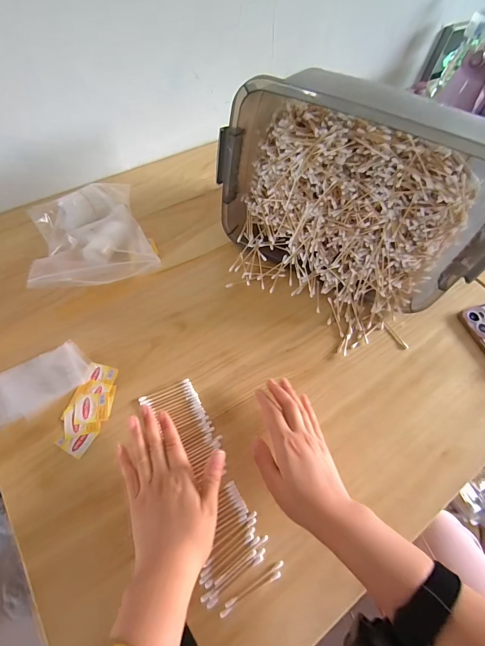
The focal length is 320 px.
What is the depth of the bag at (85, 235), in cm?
52.9
